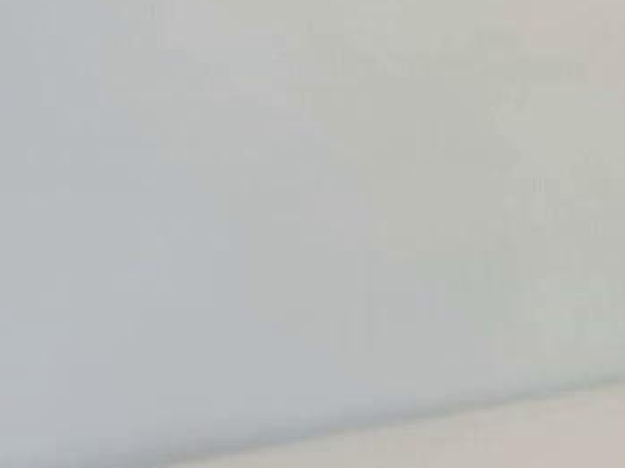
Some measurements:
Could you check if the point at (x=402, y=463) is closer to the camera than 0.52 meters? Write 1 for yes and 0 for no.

0

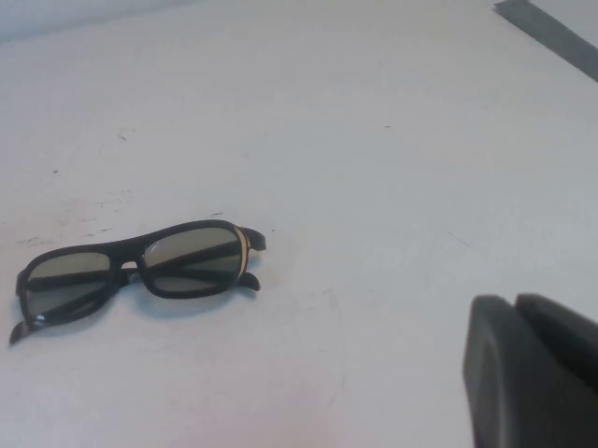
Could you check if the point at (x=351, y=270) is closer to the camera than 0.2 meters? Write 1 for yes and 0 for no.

0

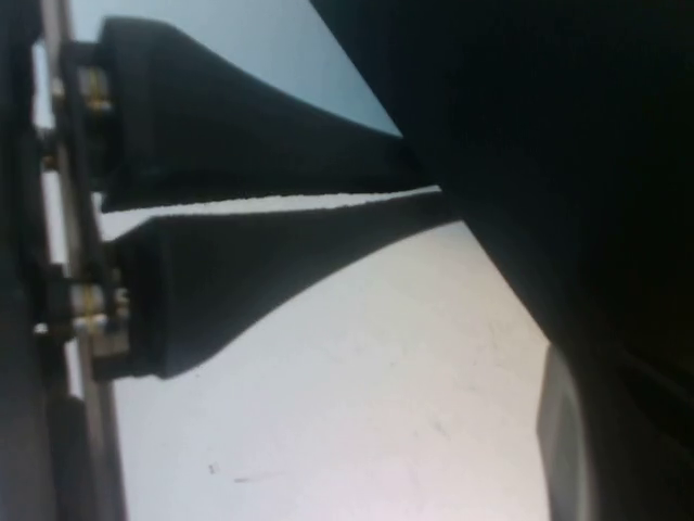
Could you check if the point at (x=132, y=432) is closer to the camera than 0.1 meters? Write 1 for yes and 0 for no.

0

